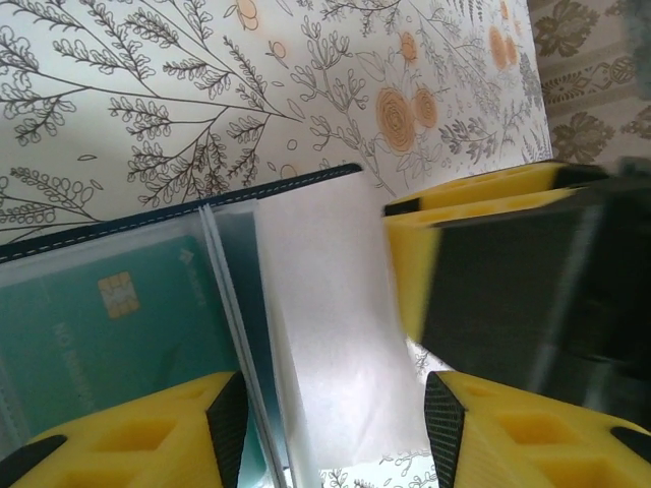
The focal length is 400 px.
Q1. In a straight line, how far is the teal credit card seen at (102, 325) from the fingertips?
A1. 62mm

